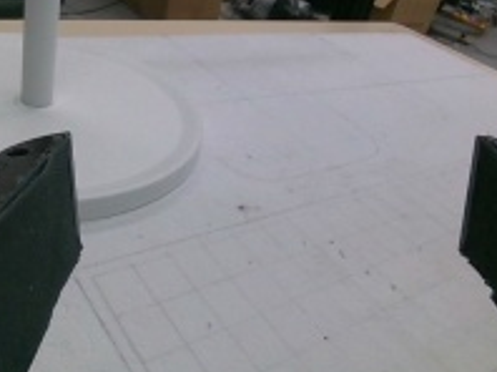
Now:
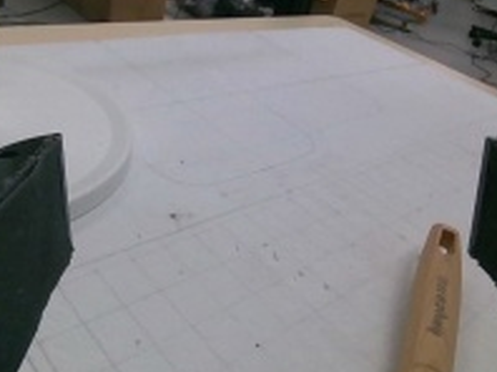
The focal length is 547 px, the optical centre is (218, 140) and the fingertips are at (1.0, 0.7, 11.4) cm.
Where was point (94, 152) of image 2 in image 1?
[165, 141]
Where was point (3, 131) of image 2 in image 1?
[80, 118]
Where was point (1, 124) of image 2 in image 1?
[78, 110]
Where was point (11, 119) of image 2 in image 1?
[87, 106]
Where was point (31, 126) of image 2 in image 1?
[105, 115]
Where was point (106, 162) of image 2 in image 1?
[177, 152]
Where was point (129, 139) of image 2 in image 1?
[198, 131]
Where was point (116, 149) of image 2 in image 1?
[186, 140]
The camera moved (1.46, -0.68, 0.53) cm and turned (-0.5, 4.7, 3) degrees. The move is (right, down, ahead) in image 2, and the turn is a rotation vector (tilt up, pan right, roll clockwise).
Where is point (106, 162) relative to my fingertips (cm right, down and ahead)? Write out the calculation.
Match in image 1: (177, 152)
Lens distortion: small
With the camera's turn undone = (177, 152) rotated by (0.5, -4.7, -3) degrees = (132, 151)
Shift in x = 132 - 106 = 26 px
Pixels from centre = 132 - 218 = -86 px
Depth = (focal length · move right - pixels from centre · move ahead) / shift = (547 · 1.46 - (-86) · 0.53) / 26 = (798.62 - (-45.58)) / 26 = 844.2 / 26 = 32.5 cm
Right of the camera = (x - centre x) · depth / focal length = (106 - 218) · 32.5 / 547 = -6.7 cm
Down from the camera = (y - centre y) · depth / focal length = (162 - 140) · 32.5 / 547 = 1.3 cm
From the fingertips = (right, down, depth) - fingertips = (-6.7, 1.3, 32.5) - (1.0, 0.7, 11.4) = (-7.7, 0.6, 21.1) cm
Would the fingertips close on that exact spot? no
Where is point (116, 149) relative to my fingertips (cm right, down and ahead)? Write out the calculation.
Match in image 1: (186, 140)
Lens distortion: small
With the camera's turn undone = (186, 140) rotated by (0.5, -4.7, -3) degrees = (141, 138)
Shift in x = 141 - 116 = 25 px
Pixels from centre = 141 - 218 = -77 px
Depth = (focal length · move right - pixels from centre · move ahead) / shift = (547 · 1.46 - (-77) · 0.53) / 25 = (798.62 - (-40.81)) / 25 = 839.43 / 25 = 33.6 cm
Right of the camera = (x - centre x) · depth / focal length = (116 - 218) · 33.6 / 547 = -6.3 cm
Down from the camera = (y - centre y) · depth / focal length = (149 - 140) · 33.6 / 547 = 0.6 cm
From the fingertips = (right, down, depth) - fingertips = (-6.3, 0.6, 33.6) - (1.0, 0.7, 11.4) = (-7.3, -0.1, 22.2) cm
Would the fingertips close on that exact spot? no
